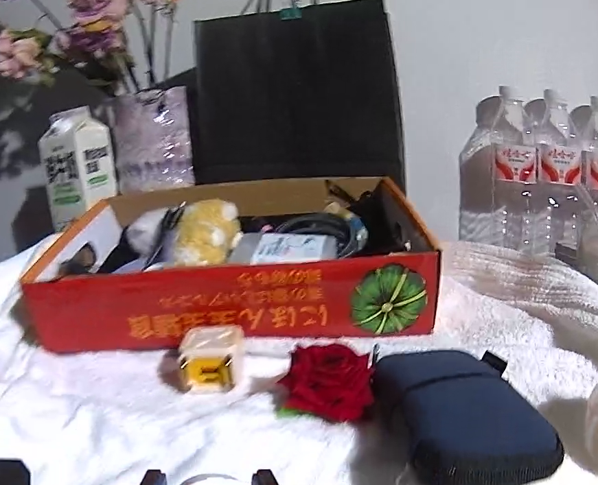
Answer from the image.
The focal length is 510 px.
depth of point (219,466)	225 mm.
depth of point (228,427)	246 mm.
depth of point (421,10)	617 mm.
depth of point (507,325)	360 mm.
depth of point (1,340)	377 mm.
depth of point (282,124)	611 mm.
